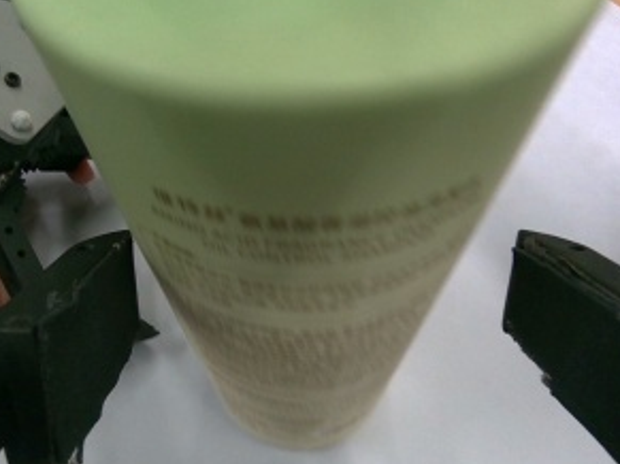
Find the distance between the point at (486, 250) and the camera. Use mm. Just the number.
248

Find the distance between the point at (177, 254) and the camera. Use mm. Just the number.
71

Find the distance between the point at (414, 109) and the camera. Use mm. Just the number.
46

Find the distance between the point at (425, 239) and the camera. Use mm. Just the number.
67

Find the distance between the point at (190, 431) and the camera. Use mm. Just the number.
194

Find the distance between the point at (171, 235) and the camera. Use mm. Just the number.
67

